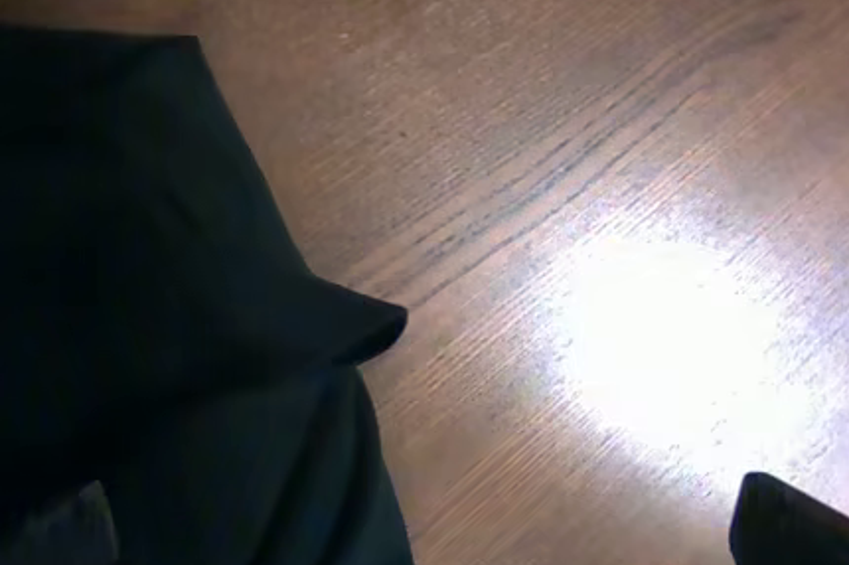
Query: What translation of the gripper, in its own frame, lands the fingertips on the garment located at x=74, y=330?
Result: 0.112 meters to the left, 0.031 meters down, 0.104 meters forward
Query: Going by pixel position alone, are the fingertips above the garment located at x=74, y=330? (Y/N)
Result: N
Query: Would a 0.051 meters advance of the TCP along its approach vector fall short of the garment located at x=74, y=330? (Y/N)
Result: Y
